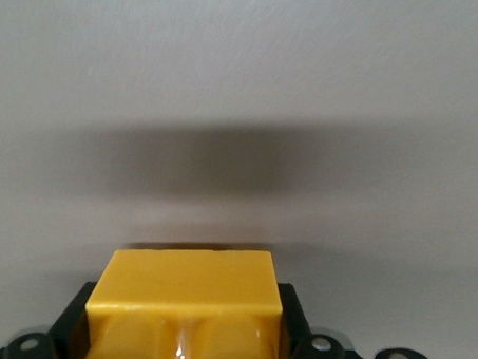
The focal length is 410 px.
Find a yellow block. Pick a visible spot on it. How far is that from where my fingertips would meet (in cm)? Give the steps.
Where the fingertips would meet: at (188, 301), depth ~ 16.4 cm
Yellow block: at (191, 317), depth ~ 13.0 cm
Forward = object depth - fingertip depth = 13.0 - 16.4 = -3.4 cm
Right of the fingertips ~ 0.3 cm
Down from the fingertips ~ -0.8 cm
Straight-line distance = sqrt(forward**2 + right**2 + down**2) = sqrt((-3.4)**2 + 0.3**2 + (-0.8)**2) = 3.5 cm
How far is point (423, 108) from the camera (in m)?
0.16
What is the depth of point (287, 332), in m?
0.12
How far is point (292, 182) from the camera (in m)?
0.17
